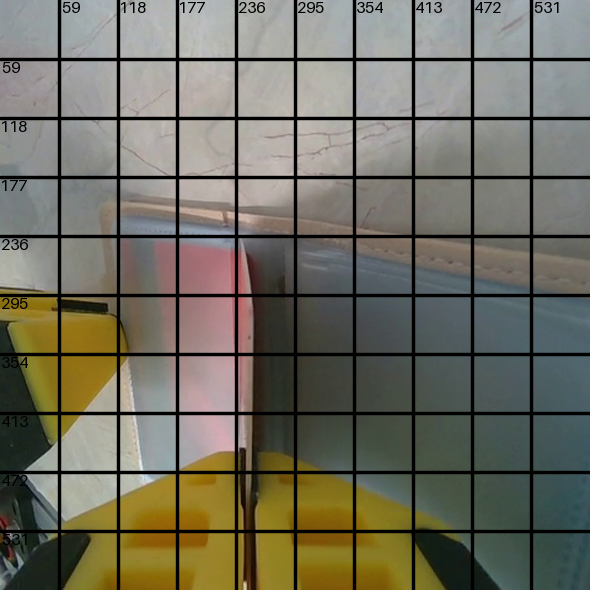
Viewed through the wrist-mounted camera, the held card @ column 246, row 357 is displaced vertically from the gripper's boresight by 0.005 m up.
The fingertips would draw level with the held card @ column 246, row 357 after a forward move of 0.035 m.
